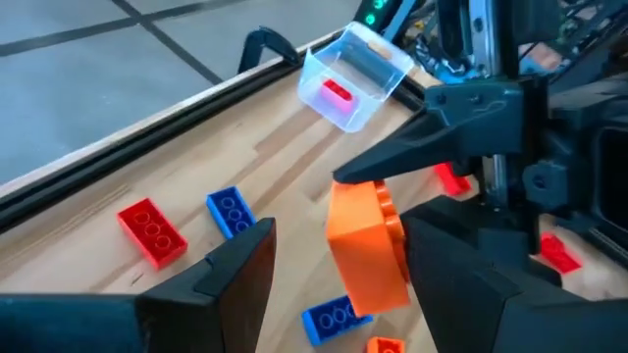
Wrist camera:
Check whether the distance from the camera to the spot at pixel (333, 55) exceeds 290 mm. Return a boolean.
True
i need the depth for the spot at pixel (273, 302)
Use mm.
318 mm.
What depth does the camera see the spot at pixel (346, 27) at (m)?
0.576 m.
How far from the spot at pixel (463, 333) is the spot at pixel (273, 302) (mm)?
270 mm.
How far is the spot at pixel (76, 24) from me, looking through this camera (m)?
1.620 m.
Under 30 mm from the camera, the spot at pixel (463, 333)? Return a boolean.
False
